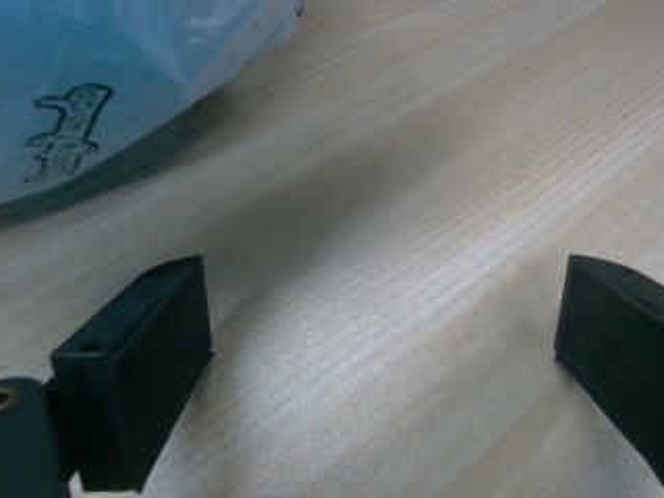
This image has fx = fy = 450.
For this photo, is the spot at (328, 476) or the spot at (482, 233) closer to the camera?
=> the spot at (328, 476)
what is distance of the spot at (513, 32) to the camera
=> 15.9 centimeters
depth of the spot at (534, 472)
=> 9.0 centimeters
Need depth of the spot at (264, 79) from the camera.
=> 14.8 centimeters
